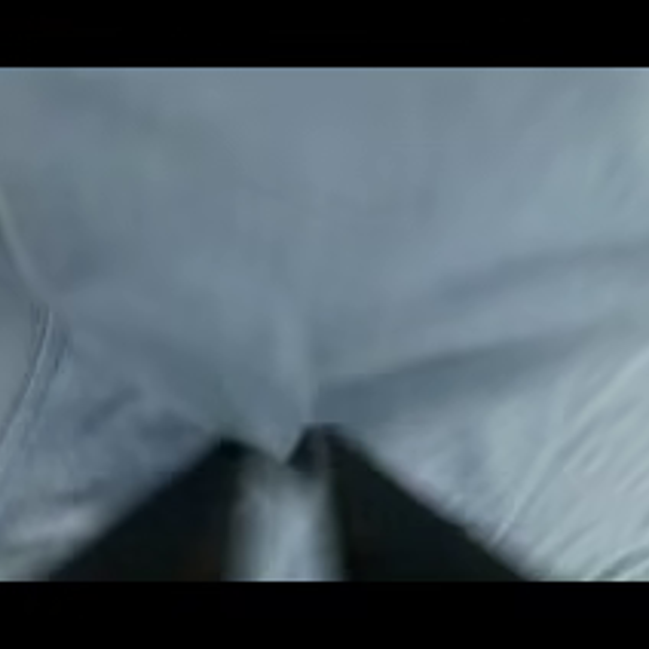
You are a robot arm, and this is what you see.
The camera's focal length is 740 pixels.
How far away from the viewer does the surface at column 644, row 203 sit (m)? Depth: 0.267 metres.
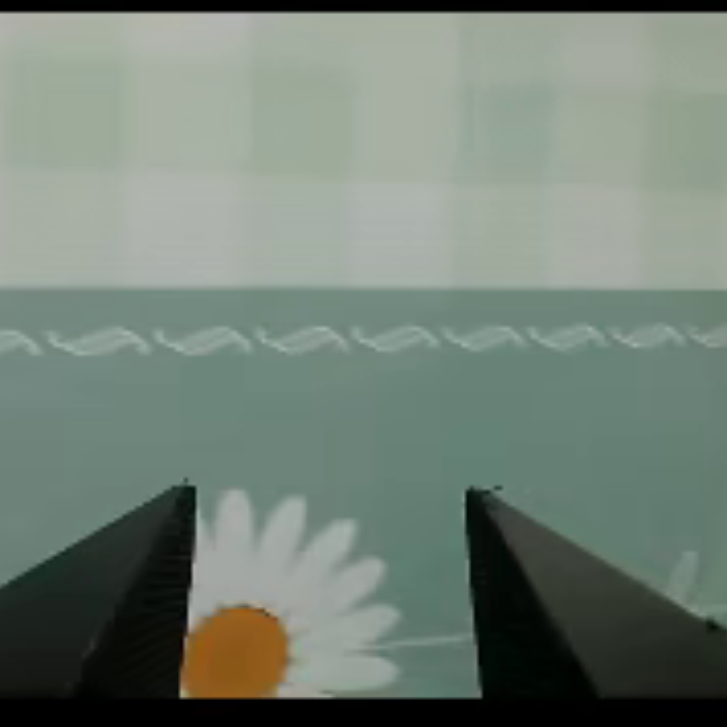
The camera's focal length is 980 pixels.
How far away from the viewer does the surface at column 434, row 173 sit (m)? Depth: 0.357 metres.
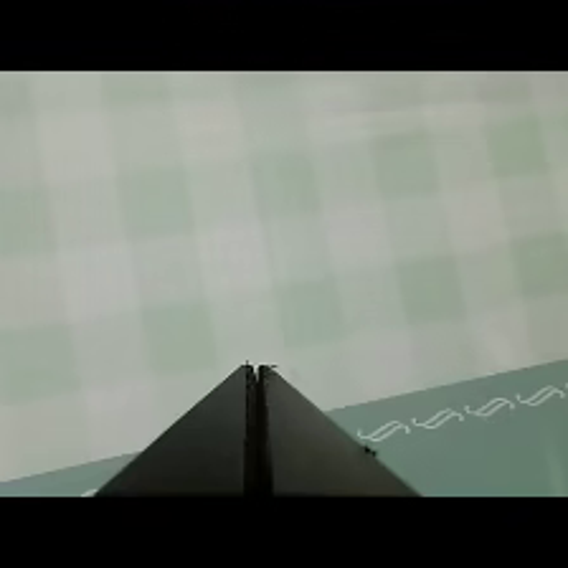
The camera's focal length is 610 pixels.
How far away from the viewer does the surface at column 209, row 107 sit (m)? Depth: 0.368 metres.
